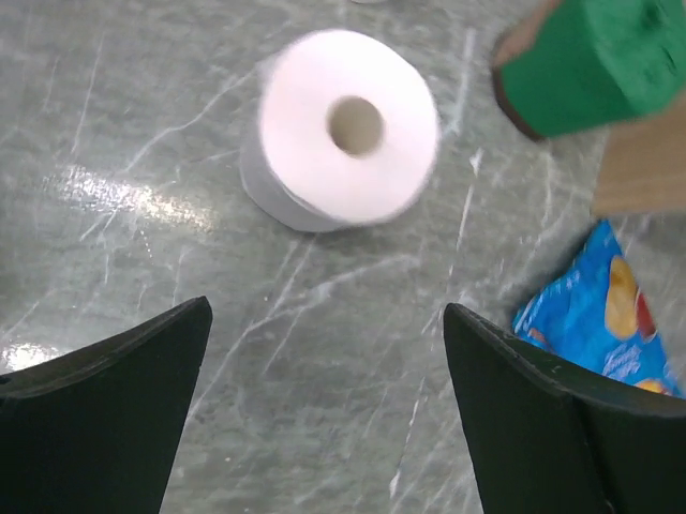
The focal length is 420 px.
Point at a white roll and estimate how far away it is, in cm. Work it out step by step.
Location: (339, 152)
Edges: (259, 106), (431, 169)
Size in pixels = √((431 − 259)² + (169 − 106)²) = 183 px
True size ≈ 10.9 cm
Depth = focal length × true size / size in pixels = 420 × 10.9 / 183 = 25.0 cm
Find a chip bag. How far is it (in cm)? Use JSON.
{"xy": [592, 318], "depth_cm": 38.3}
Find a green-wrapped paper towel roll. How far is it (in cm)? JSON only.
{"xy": [604, 63], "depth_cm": 29.8}
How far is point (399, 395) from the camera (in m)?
0.367
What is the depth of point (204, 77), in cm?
31.2
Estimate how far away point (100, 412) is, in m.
0.082
